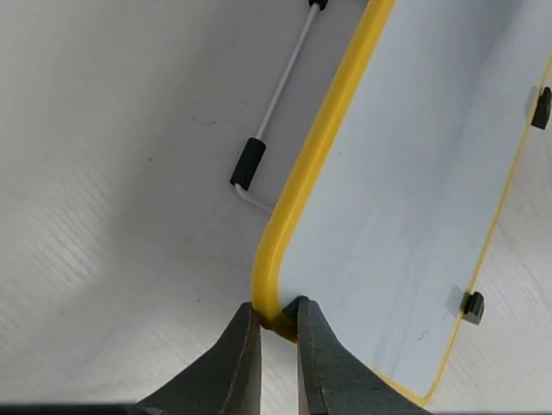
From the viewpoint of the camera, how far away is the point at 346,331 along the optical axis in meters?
0.180

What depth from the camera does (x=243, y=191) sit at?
27.3cm

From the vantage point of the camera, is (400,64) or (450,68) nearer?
(400,64)

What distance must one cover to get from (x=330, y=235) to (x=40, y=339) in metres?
0.150

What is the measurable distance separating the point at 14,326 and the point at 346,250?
15.3 centimetres

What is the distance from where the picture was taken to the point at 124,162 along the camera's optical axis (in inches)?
9.84

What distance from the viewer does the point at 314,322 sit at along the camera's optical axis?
0.404ft

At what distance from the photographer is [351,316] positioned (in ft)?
0.596

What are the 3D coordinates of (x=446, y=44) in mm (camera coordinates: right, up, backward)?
(63, 60, -198)

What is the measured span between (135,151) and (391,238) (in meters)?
0.130

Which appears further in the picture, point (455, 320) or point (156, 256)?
point (455, 320)

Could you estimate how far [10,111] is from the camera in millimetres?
230

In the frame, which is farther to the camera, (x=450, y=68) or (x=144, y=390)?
(x=144, y=390)

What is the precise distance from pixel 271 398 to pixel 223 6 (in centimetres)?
20.7

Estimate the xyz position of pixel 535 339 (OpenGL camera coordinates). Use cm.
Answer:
(18.8, -9.5, -36.7)

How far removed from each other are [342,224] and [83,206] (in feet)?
0.442

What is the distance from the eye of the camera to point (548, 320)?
37.5 centimetres

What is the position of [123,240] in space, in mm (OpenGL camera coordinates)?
(-72, -16, -247)

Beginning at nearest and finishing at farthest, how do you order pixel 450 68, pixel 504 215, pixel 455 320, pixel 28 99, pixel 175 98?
pixel 450 68 < pixel 28 99 < pixel 175 98 < pixel 455 320 < pixel 504 215

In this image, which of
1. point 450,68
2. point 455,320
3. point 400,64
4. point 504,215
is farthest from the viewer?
point 504,215

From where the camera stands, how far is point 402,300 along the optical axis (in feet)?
0.729

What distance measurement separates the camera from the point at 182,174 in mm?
262

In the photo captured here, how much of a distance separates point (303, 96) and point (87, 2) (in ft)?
0.382
